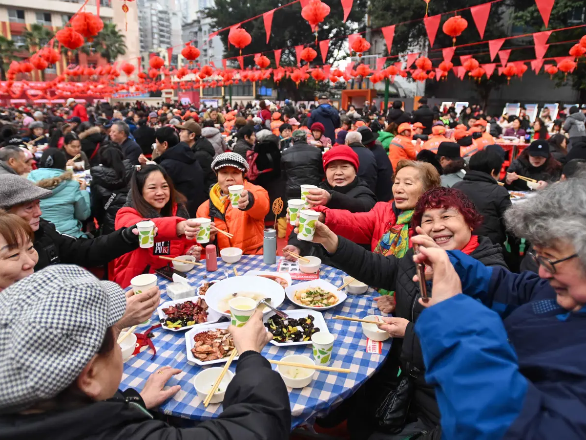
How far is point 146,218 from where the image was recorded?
146 inches

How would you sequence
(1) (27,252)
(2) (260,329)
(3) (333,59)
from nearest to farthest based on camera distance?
(2) (260,329), (1) (27,252), (3) (333,59)

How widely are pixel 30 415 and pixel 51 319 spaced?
269mm

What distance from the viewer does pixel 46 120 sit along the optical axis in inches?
727

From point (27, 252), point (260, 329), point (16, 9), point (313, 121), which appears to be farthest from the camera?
point (16, 9)

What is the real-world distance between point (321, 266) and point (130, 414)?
2386 millimetres

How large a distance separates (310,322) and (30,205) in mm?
2308

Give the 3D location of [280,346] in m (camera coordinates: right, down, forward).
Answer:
(-0.07, 0.73, 2.26)

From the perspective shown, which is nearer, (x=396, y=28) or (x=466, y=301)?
(x=466, y=301)

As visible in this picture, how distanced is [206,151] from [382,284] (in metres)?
5.34

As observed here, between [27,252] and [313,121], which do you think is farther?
[313,121]

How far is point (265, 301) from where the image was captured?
8.42ft

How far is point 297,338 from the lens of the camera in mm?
2298

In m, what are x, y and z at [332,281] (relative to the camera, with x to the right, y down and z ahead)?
(0.33, 0.51, 3.18)

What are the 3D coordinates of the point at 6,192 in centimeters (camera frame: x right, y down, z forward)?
(-207, -20, 295)

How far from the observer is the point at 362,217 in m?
3.64

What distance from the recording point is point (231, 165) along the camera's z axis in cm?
394

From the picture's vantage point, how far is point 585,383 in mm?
1114

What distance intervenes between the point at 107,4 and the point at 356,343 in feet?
213

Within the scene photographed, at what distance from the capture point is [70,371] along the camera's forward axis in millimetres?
1074

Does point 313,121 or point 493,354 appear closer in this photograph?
point 493,354

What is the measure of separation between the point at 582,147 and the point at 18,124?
1961 centimetres

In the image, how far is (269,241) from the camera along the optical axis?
3.42 meters
